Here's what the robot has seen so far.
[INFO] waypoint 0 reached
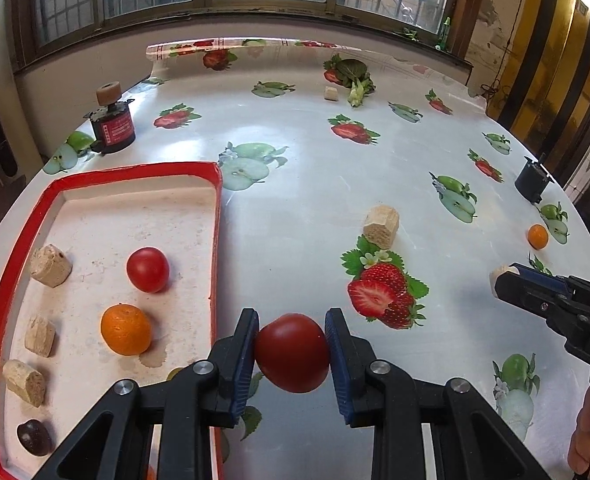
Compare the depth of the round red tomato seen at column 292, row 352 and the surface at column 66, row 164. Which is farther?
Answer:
The surface at column 66, row 164
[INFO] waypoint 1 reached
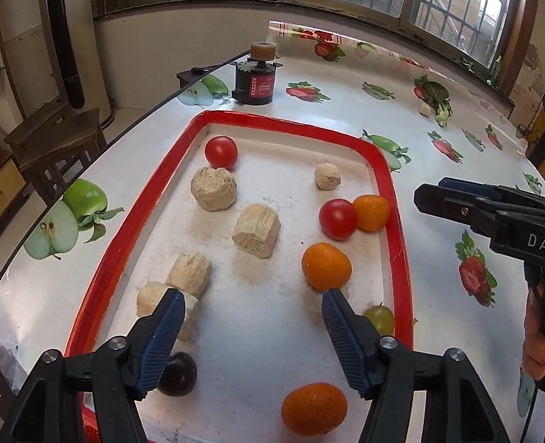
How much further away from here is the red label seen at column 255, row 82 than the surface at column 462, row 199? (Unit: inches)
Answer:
Approx. 7.4 inches
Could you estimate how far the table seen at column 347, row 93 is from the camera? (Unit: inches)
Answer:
Approx. 16.6 inches
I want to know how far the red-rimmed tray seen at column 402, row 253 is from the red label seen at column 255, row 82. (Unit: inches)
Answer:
Approx. 11.1 inches
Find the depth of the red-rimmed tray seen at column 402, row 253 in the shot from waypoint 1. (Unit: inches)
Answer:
Approx. 7.0 inches
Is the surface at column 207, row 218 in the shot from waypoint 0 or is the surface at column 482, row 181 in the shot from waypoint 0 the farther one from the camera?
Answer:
The surface at column 482, row 181 in the shot from waypoint 0
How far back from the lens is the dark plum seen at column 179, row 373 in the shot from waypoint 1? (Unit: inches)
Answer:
Approx. 4.4 inches
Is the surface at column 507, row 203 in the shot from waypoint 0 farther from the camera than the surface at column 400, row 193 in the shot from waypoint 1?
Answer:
Yes
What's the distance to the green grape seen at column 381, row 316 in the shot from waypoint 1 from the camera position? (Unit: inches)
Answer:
Approx. 5.8 inches
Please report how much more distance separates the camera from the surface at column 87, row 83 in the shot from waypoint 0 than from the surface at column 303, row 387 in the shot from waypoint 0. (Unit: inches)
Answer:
Approx. 36.7 inches
